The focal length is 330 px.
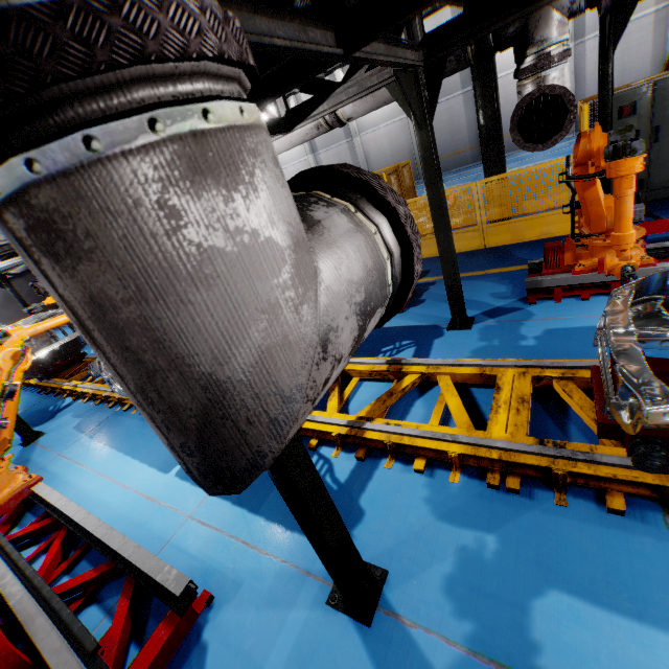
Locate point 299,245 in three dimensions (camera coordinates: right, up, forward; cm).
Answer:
(-7, 17, 65)

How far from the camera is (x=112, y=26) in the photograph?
1.26ft

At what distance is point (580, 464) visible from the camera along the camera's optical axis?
2553 mm

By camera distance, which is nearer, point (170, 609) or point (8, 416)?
point (170, 609)

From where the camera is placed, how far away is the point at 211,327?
0.54 metres

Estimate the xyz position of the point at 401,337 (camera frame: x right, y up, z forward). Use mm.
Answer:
(1118, -43, 5547)

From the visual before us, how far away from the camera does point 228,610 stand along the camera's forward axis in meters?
2.69

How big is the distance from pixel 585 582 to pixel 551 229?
6.90 m

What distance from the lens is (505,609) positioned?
2.14 m

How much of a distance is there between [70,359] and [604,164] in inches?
506

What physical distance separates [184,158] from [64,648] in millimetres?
3707

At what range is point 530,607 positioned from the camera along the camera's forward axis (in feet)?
6.91

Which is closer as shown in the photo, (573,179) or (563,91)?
(563,91)

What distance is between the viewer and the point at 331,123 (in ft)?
15.8

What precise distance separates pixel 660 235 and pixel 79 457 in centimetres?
1044

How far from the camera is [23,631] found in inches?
123

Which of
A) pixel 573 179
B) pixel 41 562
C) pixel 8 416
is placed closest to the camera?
pixel 573 179

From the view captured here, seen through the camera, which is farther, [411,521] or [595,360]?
[595,360]

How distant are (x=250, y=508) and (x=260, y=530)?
12.8 inches

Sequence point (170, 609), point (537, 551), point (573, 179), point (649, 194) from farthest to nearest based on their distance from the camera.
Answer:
1. point (649, 194)
2. point (573, 179)
3. point (170, 609)
4. point (537, 551)

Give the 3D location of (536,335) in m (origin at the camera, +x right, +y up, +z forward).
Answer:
(2.68, -0.01, 4.43)

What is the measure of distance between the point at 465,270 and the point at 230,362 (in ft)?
24.0

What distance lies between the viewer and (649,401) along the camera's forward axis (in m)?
2.00
